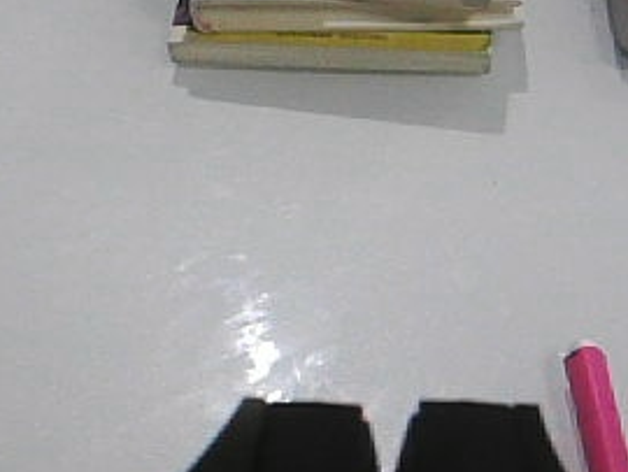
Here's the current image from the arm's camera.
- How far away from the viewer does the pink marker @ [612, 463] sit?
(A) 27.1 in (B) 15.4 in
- (B) 15.4 in
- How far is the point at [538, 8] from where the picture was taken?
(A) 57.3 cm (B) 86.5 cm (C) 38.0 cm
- (A) 57.3 cm
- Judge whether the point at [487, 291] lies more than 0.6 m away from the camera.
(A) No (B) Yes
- (A) No
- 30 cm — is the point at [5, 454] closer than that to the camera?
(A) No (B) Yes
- (A) No
